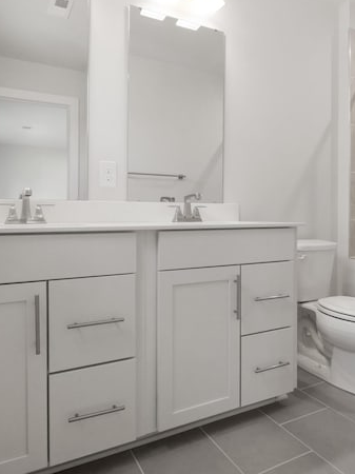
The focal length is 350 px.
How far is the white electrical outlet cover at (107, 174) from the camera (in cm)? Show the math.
Opposite edges: (108, 160), (108, 187)
True span ~ 13.2 cm
Apparent span = 187 - 160 = 27 px
Depth = focal length * true span / apparent span = 350 * 13.2 / 27 = 171.1 cm
